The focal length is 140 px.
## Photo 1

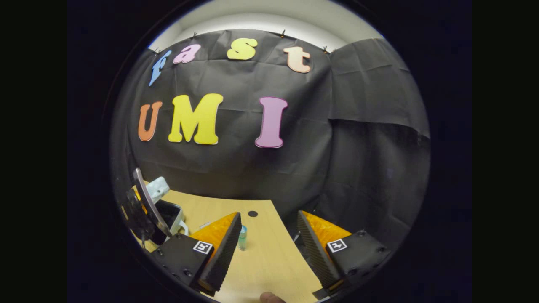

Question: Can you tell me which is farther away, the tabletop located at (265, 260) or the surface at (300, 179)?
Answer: the surface at (300, 179)

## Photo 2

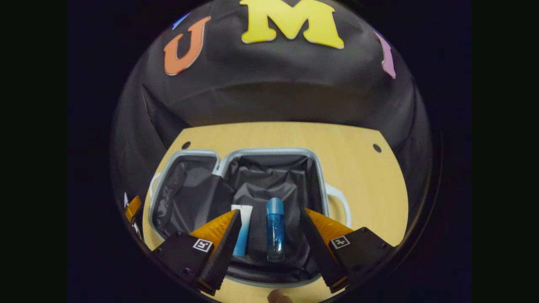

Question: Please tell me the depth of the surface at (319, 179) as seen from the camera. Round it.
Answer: 27 centimetres

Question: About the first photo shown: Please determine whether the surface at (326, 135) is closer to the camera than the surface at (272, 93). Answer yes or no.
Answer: no

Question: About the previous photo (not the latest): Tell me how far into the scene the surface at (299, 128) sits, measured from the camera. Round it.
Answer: 83 centimetres

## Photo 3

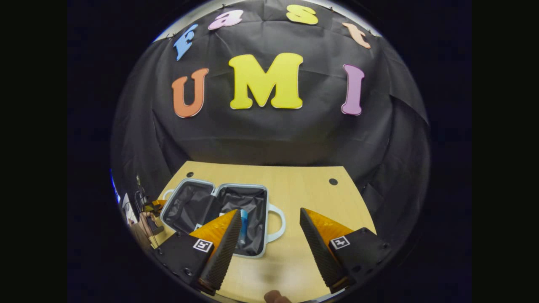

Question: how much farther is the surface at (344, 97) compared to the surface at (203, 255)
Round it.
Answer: 50 centimetres

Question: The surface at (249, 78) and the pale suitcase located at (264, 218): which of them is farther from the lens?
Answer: the surface at (249, 78)

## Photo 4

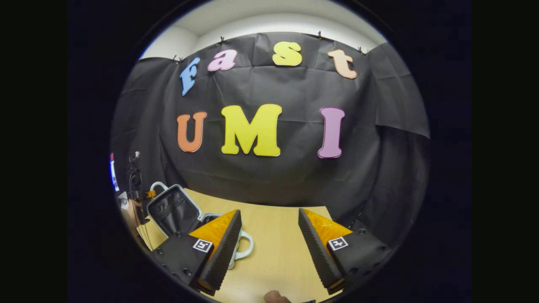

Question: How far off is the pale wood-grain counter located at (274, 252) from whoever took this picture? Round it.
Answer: 50 centimetres

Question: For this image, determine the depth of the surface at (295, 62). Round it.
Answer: 60 centimetres

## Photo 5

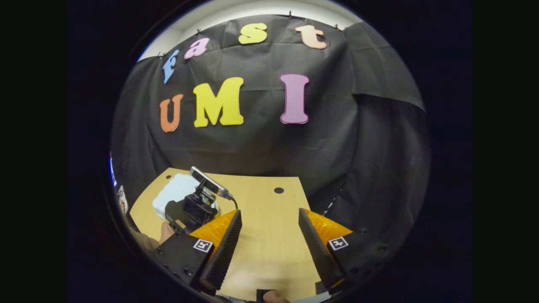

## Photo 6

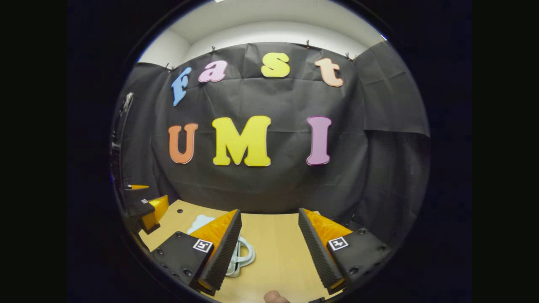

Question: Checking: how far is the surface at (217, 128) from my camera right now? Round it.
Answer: 75 centimetres

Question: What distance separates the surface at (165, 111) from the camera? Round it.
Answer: 79 centimetres

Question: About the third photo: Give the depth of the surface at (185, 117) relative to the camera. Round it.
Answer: 68 centimetres

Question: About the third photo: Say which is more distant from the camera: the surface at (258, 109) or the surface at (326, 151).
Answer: the surface at (326, 151)

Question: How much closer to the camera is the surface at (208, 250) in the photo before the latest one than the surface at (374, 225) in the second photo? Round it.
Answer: 18 centimetres

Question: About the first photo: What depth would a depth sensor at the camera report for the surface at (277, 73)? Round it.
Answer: 69 centimetres

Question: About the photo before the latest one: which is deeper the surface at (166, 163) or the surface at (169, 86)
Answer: the surface at (166, 163)

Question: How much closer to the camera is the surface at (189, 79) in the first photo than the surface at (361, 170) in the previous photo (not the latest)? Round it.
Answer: 23 centimetres

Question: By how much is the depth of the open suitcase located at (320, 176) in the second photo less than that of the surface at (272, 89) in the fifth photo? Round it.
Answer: 40 centimetres

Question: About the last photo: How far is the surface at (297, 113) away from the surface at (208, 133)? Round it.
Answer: 56 centimetres

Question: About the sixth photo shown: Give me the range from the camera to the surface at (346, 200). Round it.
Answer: 86 centimetres

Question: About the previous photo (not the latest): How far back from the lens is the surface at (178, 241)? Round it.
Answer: 7 centimetres

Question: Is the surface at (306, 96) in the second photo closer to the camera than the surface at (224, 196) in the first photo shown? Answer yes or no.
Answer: yes

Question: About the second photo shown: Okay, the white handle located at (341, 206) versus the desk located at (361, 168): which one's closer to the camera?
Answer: the white handle

